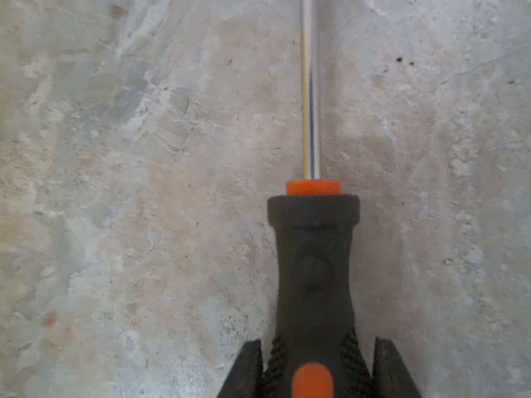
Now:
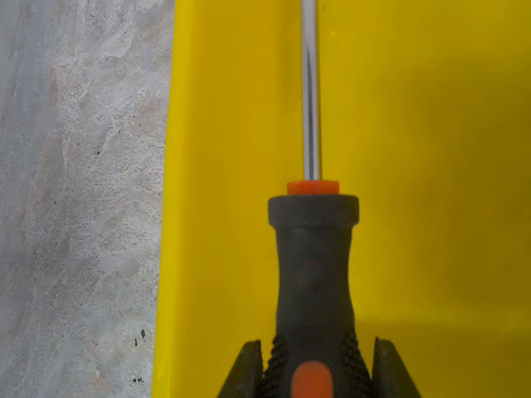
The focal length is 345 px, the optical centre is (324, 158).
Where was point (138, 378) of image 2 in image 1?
out of view
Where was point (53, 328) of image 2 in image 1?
out of view
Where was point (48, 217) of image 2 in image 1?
out of view
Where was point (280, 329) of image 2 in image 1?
on the gripper
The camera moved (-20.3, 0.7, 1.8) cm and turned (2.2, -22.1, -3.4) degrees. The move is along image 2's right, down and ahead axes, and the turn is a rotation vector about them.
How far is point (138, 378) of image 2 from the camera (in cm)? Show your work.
In image 1: out of view, so can't triangulate
Depth by eye ≈ 22.6 cm
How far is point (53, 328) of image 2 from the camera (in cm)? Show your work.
In image 1: out of view, so can't triangulate
Depth by eye ≈ 26.7 cm
